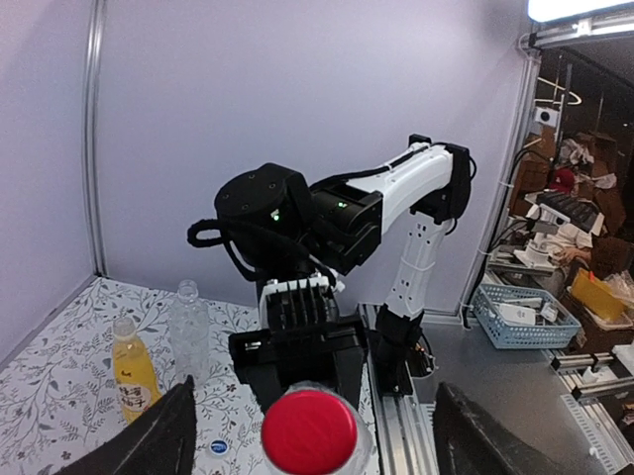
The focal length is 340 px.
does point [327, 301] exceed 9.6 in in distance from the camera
No
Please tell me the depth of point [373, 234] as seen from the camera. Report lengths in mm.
It's roughly 318 mm from the lens.
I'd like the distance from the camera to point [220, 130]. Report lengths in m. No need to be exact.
Maybe 0.70 m.
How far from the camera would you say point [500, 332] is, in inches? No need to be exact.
About 28 in.
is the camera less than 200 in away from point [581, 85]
Yes
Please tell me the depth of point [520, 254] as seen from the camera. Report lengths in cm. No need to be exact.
Around 128 cm.
